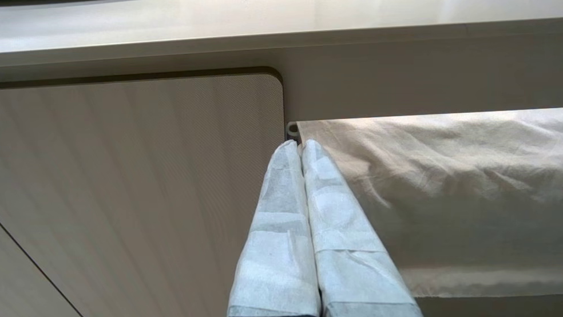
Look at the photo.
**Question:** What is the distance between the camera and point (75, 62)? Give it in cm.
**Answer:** 36.2 cm

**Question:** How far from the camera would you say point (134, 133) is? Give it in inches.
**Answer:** 16.2 in

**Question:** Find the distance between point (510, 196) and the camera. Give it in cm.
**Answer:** 67.5 cm

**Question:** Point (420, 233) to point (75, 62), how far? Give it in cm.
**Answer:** 62.4 cm

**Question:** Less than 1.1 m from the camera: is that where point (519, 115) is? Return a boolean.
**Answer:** true

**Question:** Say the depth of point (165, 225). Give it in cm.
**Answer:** 51.7 cm

